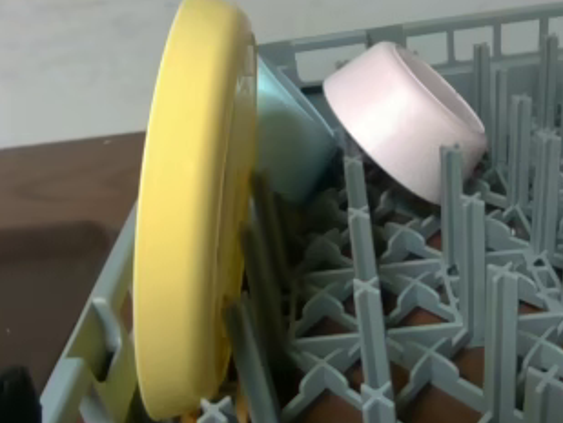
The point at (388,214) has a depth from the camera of 42 centimeters.
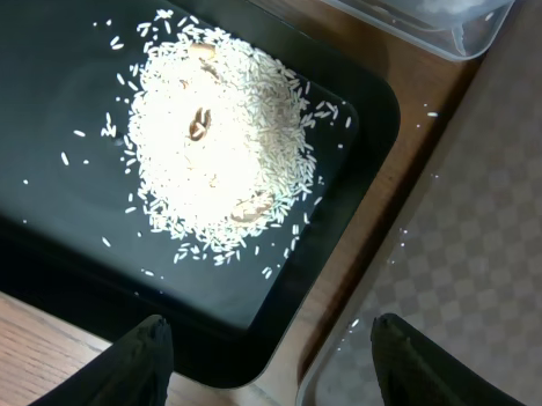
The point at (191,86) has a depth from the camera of 21 centimeters.
